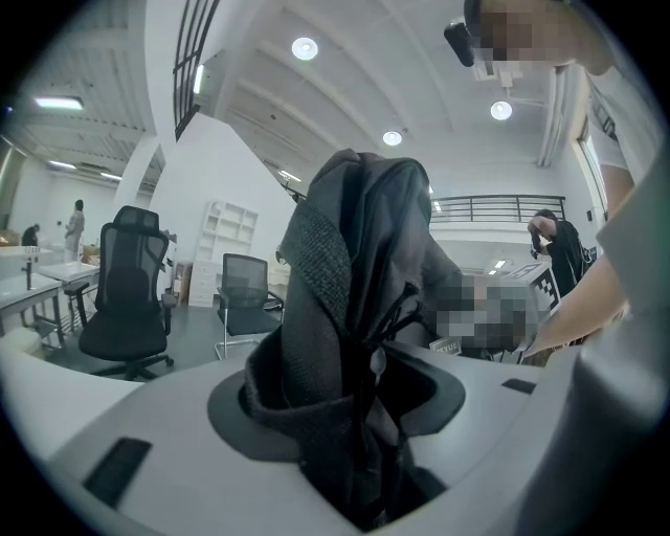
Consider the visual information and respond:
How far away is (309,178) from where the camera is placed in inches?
279.27

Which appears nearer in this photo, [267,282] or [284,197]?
[267,282]

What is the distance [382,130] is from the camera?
408.6 cm

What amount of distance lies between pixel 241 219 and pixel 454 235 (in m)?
4.860

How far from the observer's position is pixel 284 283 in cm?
326.5

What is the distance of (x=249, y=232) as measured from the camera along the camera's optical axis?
284.2cm

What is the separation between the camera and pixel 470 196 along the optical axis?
320.3 cm

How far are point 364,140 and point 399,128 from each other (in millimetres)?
1343

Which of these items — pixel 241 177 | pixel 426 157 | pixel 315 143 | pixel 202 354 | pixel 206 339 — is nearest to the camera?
pixel 202 354

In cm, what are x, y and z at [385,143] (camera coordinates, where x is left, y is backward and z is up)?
(-176.1, -455.1, 432.2)

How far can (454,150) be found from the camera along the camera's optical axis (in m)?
3.650

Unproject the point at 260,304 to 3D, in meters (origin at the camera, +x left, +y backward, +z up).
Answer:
(0.752, -1.468, -0.370)

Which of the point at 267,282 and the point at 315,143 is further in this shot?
the point at 315,143

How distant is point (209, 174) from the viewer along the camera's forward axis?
2.155 metres

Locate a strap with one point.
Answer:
(316,351)

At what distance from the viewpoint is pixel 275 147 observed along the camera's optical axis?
5.301 metres

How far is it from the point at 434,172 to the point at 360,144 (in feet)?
9.626

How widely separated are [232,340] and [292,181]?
7497 mm
